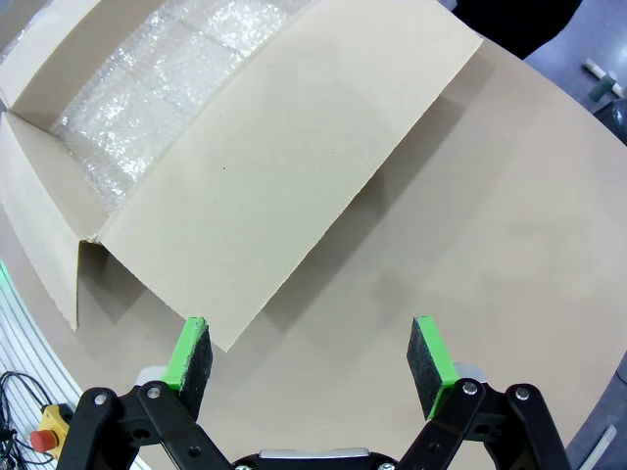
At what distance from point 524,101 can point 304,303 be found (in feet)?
0.988

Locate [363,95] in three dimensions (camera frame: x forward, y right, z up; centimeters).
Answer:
(22.6, 3.4, 10.0)

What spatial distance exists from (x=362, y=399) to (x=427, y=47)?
28.9cm

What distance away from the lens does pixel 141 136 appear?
34.6 cm

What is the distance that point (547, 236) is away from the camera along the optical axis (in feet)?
0.915

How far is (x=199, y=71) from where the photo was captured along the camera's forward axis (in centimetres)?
35.2

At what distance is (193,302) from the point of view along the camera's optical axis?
8.72 inches

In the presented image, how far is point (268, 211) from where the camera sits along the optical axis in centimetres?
22.3

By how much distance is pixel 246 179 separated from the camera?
224mm

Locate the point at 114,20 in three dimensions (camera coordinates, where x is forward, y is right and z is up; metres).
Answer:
(0.358, -0.271, 0.301)

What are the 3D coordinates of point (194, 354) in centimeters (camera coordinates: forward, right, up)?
(10.9, -4.0, -3.7)

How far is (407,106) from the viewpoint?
0.744ft

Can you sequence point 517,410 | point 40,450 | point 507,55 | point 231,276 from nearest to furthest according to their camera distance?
point 517,410, point 231,276, point 507,55, point 40,450

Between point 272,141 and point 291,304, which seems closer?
point 272,141

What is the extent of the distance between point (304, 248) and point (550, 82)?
33.0 centimetres

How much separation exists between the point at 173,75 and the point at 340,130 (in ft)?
0.825

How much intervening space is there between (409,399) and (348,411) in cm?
5.3

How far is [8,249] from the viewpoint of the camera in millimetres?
370

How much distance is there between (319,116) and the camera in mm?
226

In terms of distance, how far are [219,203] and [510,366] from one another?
0.273m

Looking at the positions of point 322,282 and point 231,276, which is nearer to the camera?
point 231,276

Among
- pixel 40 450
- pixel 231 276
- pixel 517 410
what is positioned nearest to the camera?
pixel 517 410

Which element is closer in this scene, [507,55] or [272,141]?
[272,141]
